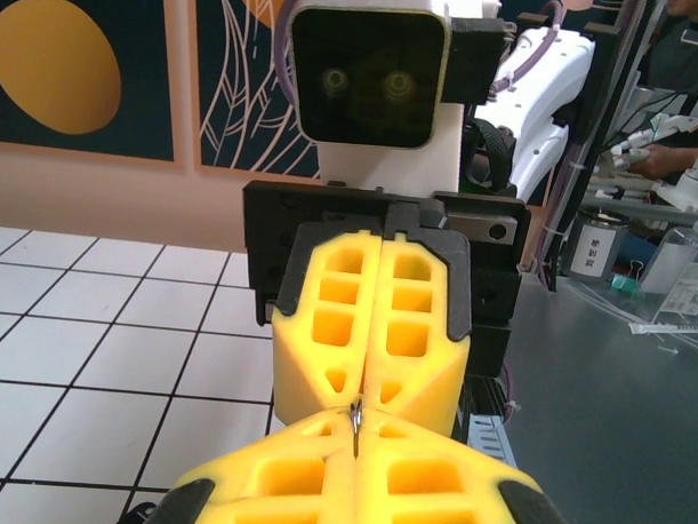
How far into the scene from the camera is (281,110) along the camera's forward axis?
0.66m

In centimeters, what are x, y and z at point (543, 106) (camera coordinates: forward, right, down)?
(35.9, 15.4, -12.3)

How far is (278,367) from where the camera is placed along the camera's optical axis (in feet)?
0.38

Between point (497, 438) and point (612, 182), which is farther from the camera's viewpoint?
point (612, 182)

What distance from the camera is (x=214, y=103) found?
655mm

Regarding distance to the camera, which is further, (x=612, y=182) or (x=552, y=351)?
(x=612, y=182)

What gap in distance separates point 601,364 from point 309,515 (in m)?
0.62

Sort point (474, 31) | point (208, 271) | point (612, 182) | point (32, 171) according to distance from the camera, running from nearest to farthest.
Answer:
point (474, 31)
point (208, 271)
point (32, 171)
point (612, 182)

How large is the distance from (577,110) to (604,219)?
0.35 meters

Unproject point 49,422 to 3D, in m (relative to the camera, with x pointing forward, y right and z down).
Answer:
(0.402, -0.272, 0.146)

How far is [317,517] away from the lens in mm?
57

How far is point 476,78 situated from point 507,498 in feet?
0.36

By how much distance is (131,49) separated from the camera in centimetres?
61.7

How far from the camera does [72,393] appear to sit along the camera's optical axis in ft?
1.42

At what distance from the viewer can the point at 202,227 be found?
2.441 feet

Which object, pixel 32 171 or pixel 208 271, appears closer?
pixel 208 271

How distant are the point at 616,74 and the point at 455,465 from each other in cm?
68.4

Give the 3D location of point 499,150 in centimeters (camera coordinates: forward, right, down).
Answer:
(29.4, 9.8, -7.2)

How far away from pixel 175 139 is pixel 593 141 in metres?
0.61

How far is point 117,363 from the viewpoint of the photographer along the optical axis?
1.552ft

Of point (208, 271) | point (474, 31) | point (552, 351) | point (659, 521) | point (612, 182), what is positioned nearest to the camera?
point (474, 31)

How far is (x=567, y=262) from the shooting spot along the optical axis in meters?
0.74

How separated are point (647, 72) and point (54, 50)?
0.81m
